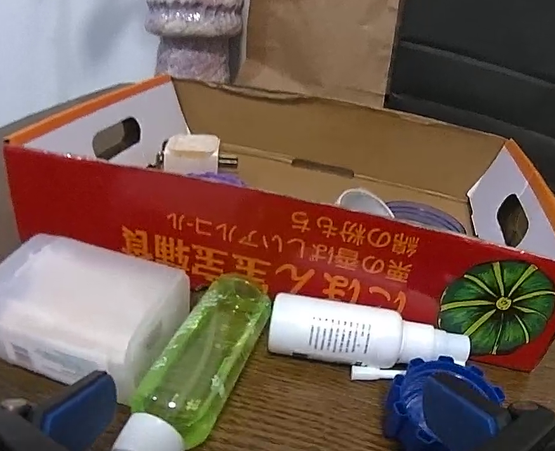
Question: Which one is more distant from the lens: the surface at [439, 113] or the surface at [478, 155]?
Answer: surface at [439, 113]

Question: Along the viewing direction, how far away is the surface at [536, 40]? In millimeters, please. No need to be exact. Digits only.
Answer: 447

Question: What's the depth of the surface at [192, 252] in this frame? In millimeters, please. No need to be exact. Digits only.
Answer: 243

